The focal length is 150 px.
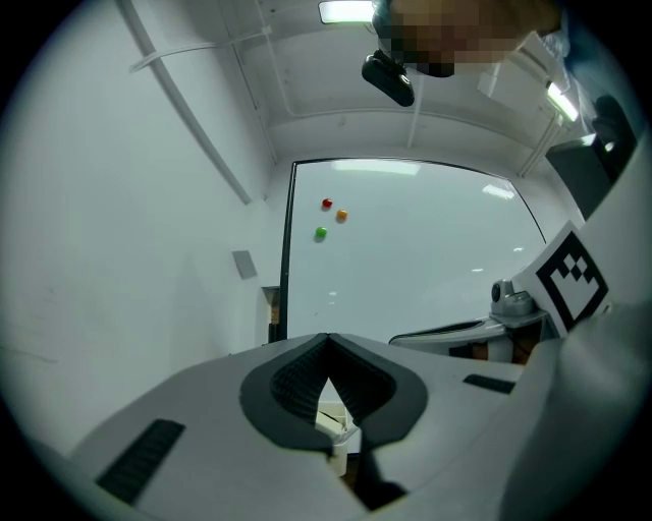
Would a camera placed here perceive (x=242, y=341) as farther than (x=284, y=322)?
Yes

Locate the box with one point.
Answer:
(338,427)

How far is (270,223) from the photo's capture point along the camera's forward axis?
1.28 meters

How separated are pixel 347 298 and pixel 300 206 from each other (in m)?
0.29

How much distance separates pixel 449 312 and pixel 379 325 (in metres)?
0.17

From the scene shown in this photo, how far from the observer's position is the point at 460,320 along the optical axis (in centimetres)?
27.7

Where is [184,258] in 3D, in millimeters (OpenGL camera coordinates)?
(-695, 9, -600)

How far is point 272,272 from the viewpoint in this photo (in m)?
1.10

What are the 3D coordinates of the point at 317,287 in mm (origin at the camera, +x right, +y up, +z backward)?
(-20, -60, -337)

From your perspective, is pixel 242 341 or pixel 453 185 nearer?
pixel 453 185

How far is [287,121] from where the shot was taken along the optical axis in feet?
4.19

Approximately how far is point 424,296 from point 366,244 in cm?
18.3

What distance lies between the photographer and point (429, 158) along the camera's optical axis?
1.41m

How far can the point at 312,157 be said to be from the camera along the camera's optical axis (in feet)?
5.19

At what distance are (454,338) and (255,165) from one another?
1635 millimetres

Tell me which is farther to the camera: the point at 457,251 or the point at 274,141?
the point at 274,141

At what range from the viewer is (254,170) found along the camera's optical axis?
3.921 ft

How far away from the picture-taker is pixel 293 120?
1.27 m
